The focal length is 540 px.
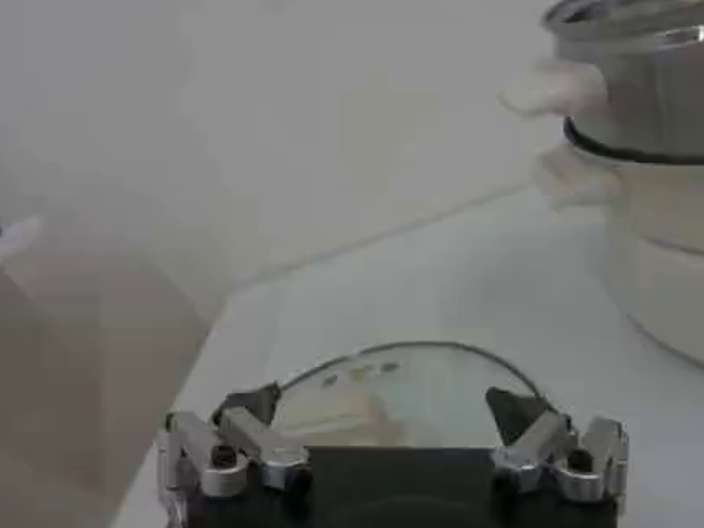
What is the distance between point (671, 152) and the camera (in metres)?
0.26

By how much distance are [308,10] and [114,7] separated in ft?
0.73

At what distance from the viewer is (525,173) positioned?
0.67 meters

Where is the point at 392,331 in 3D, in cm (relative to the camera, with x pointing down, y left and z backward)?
(6.5, -3.9, -52.4)

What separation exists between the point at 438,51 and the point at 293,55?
0.547ft

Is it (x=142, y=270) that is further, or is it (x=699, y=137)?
(x=142, y=270)

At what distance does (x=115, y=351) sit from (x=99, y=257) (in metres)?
0.16

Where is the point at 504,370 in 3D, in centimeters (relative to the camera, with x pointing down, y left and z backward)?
(8.1, -11.5, -40.9)

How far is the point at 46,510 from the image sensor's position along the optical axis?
40.18 inches

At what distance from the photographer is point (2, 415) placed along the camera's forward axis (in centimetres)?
91.4

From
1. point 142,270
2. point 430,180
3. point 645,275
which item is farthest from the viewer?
point 142,270

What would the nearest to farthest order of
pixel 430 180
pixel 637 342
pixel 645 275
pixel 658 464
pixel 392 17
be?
pixel 658 464
pixel 645 275
pixel 637 342
pixel 392 17
pixel 430 180

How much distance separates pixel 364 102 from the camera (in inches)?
25.55

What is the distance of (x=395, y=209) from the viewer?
0.71 m

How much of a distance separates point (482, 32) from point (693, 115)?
40.8cm

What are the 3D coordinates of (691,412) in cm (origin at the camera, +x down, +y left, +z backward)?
(8.7, -20.0, -31.4)

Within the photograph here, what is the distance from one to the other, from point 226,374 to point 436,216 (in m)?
0.33

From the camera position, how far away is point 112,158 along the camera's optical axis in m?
0.70

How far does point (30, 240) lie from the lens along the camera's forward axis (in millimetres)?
572

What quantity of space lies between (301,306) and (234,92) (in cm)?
26.9

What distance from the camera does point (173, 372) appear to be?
0.85 metres

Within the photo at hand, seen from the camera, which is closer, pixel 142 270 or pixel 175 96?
pixel 175 96
